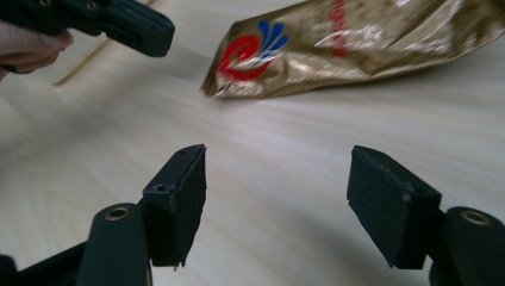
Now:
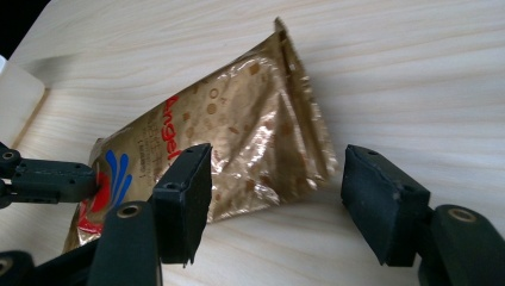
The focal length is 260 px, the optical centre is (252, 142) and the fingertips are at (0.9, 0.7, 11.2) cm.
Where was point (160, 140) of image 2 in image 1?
[324, 18]
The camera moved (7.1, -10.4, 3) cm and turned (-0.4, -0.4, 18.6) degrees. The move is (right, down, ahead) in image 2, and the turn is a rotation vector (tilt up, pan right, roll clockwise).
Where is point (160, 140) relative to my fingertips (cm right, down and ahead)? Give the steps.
In image 1: (324, 18)
Lens distortion: small
With the camera's turn undone = (324, 18) rotated by (0.4, 0.4, -18.6) degrees = (282, -1)
Parallax in y = -1 - 140 = -141 px
Pixels from centre = -1 - 142 = -143 px
Depth = (focal length * move down - pixels from centre * move ahead) / parallax = (260 * (-10.4) - (-143) * 3) / (-141) = (-2704 - (-429)) / (-141) = -2275 / (-141) = 16.1 cm
Right of the camera = (x - centre x) * depth / focal length = (160 - 252) * 16.1 / 260 = -5.7 cm
Down from the camera = (y - centre y) * depth / focal length = (140 - 142) * 16.1 / 260 = -0.1 cm
Offset = (right, down, depth) - fingertips = (-5.7, -0.1, 16.1) - (0.9, 0.7, 11.2) = (-6.6, -0.8, 4.9) cm
Between the fingers? no
